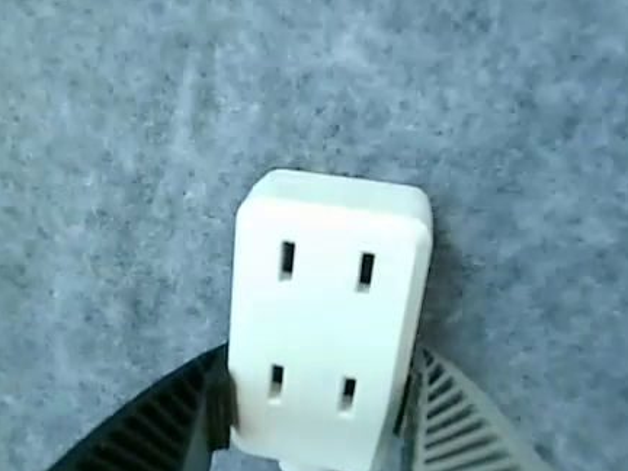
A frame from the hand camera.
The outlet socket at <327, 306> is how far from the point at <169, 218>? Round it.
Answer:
About 3 cm.
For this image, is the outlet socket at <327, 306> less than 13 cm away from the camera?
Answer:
Yes.
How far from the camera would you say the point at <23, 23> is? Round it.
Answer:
About 10 cm.
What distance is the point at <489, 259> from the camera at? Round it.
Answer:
About 11 cm.
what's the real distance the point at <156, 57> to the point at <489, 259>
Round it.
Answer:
About 6 cm.
